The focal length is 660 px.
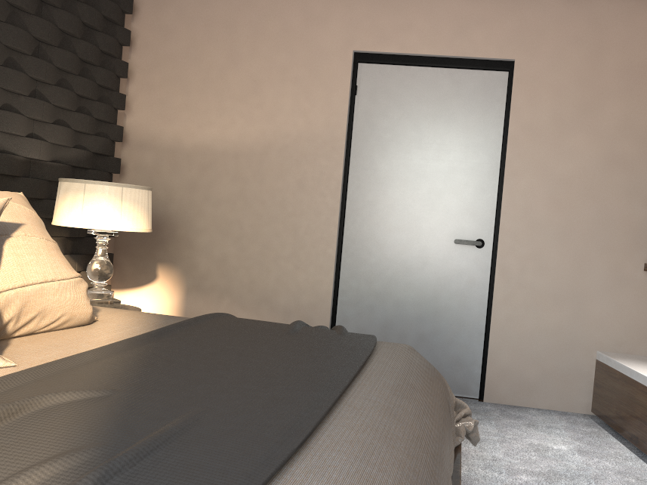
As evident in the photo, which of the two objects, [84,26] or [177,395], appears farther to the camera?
[84,26]

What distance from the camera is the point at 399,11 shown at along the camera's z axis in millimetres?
4085

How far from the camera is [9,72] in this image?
328 cm

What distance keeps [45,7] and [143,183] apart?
4.09ft

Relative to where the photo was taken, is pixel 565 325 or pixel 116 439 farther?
pixel 565 325

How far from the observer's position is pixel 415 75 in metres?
4.12

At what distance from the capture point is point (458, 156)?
160 inches

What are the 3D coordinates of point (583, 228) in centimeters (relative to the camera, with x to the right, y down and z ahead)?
(155, -8, 385)

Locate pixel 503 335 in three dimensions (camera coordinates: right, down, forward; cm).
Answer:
(109, 56, 395)

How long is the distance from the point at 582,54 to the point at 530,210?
0.98 metres

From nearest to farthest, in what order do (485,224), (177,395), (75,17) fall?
1. (177,395)
2. (75,17)
3. (485,224)

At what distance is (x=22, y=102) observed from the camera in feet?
11.2

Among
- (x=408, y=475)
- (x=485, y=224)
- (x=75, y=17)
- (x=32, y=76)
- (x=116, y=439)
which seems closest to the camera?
(x=116, y=439)

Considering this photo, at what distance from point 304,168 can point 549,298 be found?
5.62 ft

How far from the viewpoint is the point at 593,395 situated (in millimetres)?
3830

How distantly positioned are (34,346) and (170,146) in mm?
2798

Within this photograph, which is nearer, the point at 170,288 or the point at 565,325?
the point at 565,325

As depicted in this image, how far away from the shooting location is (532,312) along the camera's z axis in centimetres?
392

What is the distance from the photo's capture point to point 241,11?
431 centimetres

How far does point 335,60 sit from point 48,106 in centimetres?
165

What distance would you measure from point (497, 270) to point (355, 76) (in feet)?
4.92

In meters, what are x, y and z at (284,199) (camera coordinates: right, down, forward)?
(-0.24, -0.27, 4.26)

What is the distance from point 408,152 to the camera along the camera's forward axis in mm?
4131
